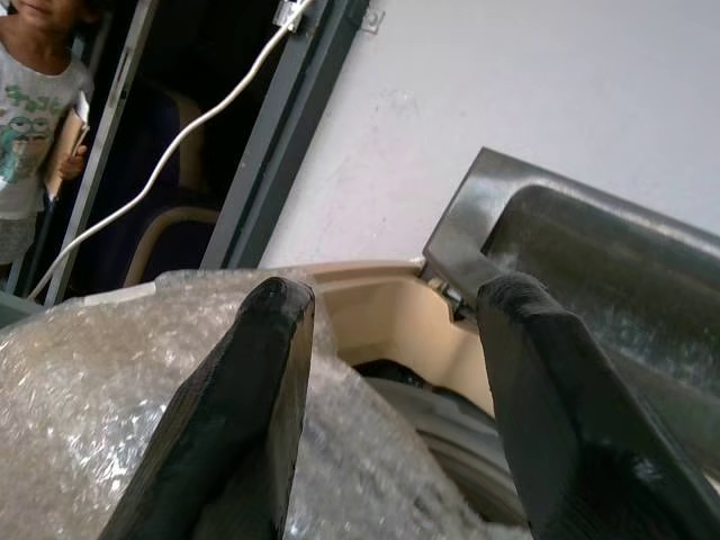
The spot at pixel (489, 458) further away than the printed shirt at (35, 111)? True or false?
false

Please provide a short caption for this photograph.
Gripper above bubble wrap near a metal basin

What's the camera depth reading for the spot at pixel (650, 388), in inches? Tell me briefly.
Looks like 15.4 inches.

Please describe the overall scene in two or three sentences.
Two dark gripper fingers extend over a beige container that is partly covered with clear bubble wrap, beside a metal basin and a pale wall. At the upper left, a child in a printed shirt stands near a dark doorway, holding a flat brown object. A white cable hangs across the doorway, and the entire view is tilted.

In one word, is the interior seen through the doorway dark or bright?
Dark

